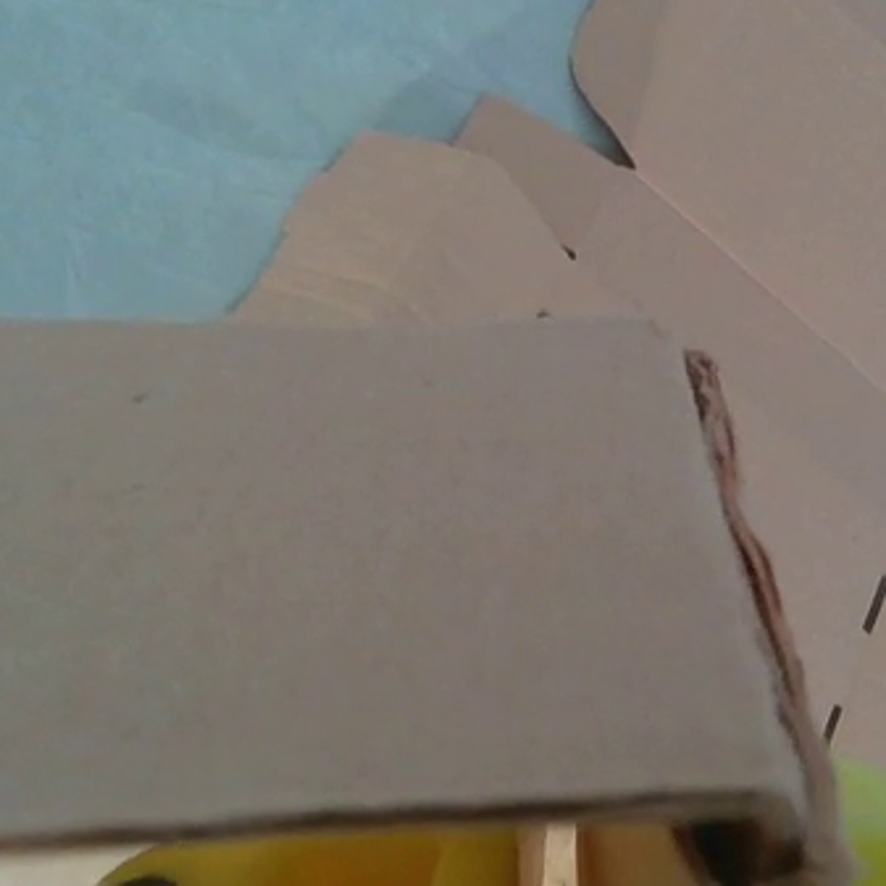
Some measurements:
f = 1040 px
What depth does the camera see the paper box at pixel (x=106, y=579) at (centimeters)? Leave out the unit.
=> 5
Seen from my wrist camera, is the paper box at pixel (x=106, y=579) above or below my line, and how far (centimeters)?
=> 4 up
From the wrist camera, does the paper box at pixel (x=106, y=579) show up left or right of the gripper?
=> left
